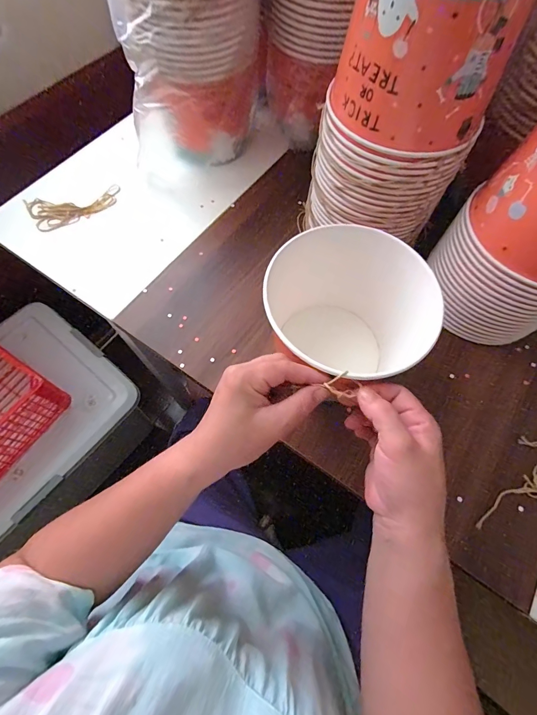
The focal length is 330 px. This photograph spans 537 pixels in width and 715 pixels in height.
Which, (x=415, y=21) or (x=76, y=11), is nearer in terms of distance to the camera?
(x=415, y=21)

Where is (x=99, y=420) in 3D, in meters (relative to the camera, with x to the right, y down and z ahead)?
(-0.402, 0.149, 0.790)

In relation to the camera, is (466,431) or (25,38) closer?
(466,431)

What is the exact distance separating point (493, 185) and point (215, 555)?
0.53 meters

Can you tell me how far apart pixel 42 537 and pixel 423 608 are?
312mm

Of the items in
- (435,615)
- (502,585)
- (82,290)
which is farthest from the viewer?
(82,290)

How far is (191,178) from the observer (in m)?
0.53

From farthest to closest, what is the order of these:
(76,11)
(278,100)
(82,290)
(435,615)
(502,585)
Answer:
(76,11) > (278,100) > (82,290) > (502,585) > (435,615)

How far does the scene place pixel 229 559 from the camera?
42.4 cm

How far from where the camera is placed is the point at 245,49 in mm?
428

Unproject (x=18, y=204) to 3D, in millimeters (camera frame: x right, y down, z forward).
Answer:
(-390, -238, 518)

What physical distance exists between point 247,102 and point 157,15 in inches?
6.07

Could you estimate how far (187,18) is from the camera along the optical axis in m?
0.38

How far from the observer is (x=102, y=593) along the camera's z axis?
0.29 metres

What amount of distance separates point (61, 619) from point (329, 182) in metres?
0.49

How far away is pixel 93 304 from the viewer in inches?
17.91

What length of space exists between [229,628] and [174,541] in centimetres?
20.8

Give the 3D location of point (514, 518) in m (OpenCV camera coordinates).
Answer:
(0.265, 0.173, 0.358)

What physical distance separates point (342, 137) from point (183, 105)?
0.779 feet

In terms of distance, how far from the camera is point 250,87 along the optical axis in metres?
0.48

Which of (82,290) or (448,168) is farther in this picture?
(82,290)

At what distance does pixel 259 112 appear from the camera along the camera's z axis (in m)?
0.55

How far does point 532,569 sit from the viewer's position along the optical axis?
34.3 cm
